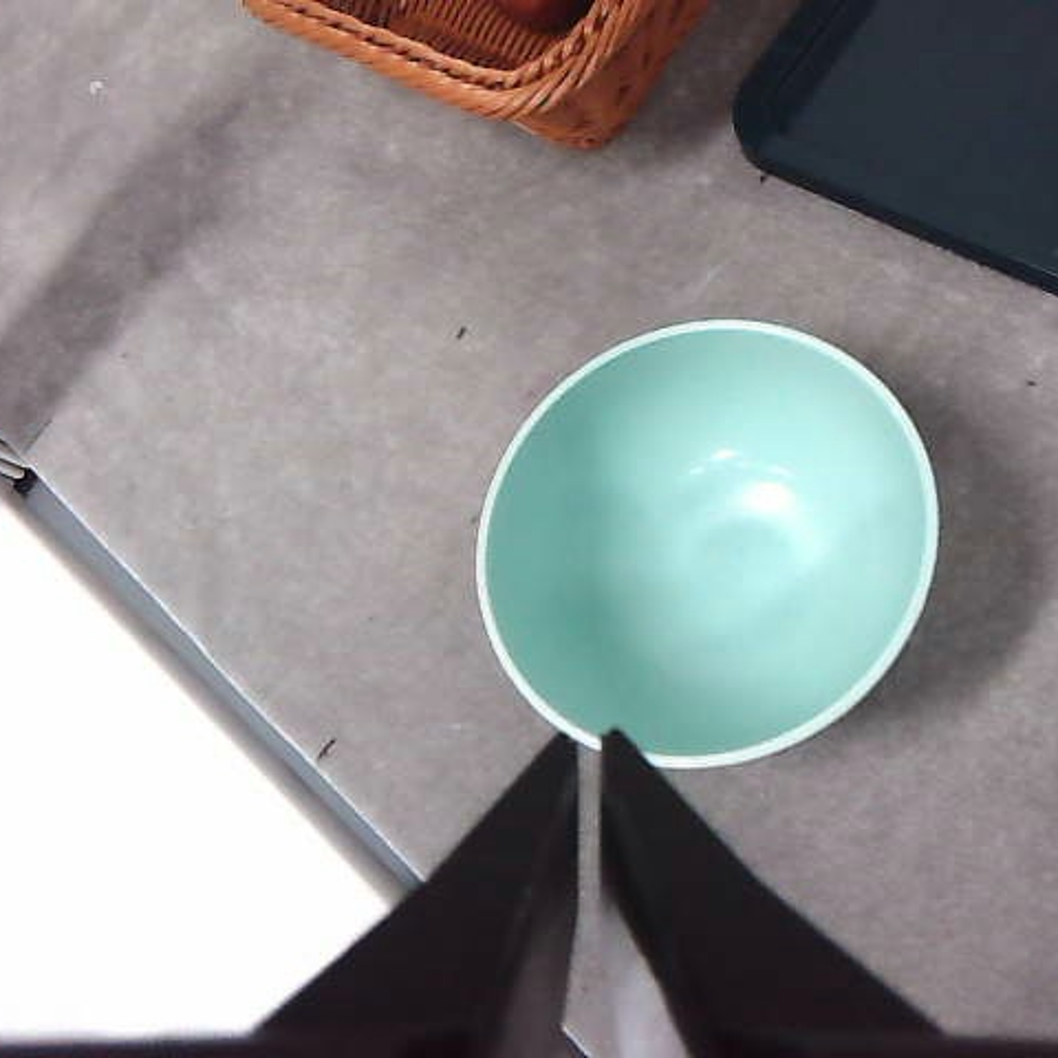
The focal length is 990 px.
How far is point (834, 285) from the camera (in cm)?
32.2
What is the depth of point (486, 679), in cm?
32.3
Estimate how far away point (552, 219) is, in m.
0.38
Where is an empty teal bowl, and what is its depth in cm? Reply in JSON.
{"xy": [713, 538], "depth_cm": 30.3}
